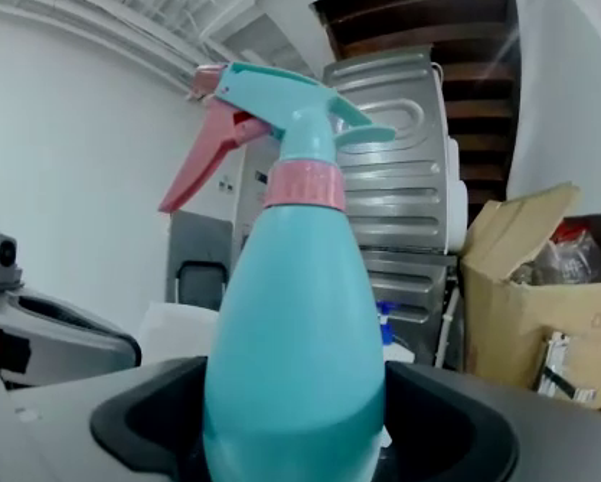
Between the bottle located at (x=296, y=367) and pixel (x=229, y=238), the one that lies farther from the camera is pixel (x=229, y=238).
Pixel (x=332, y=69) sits 84.6 centimetres from the camera.
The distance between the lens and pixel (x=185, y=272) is 162.6 centimetres.
